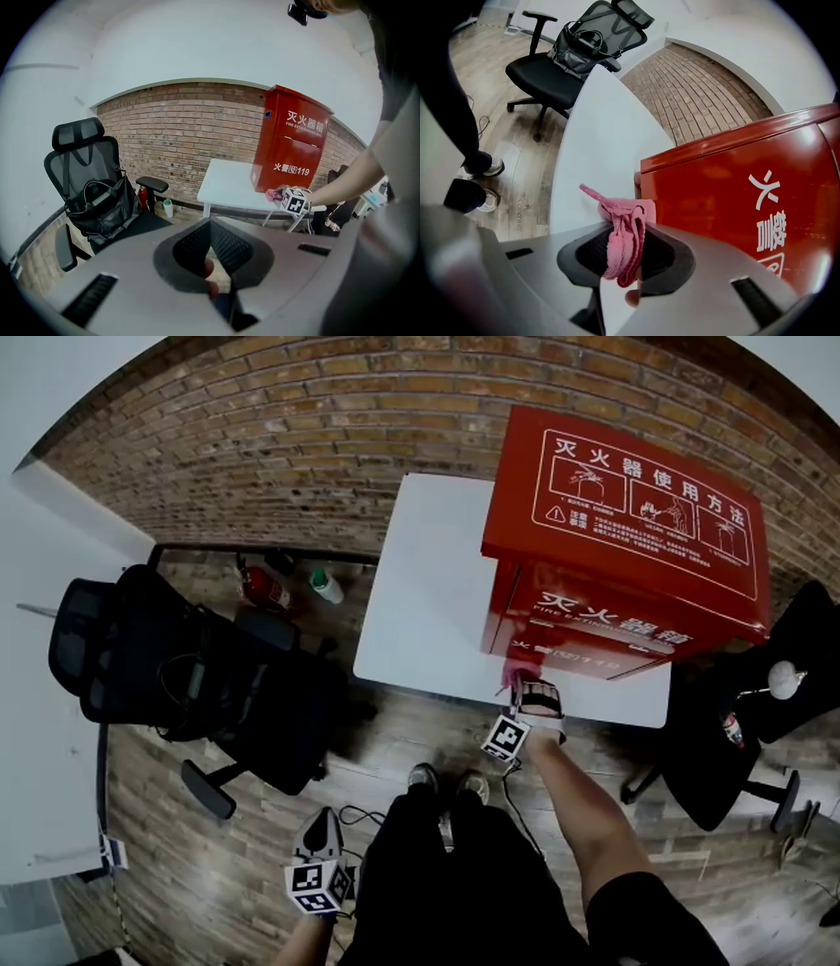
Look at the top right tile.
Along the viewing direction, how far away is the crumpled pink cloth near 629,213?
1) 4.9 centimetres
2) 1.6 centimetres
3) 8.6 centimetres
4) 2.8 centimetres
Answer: 3
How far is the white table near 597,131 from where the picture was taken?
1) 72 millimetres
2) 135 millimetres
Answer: 2
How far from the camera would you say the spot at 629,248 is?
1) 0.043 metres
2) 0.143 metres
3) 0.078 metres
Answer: 3
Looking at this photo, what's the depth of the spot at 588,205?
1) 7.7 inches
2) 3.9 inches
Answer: 2
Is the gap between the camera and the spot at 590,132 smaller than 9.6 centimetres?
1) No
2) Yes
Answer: 1
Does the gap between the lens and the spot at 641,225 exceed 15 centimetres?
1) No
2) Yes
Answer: 1
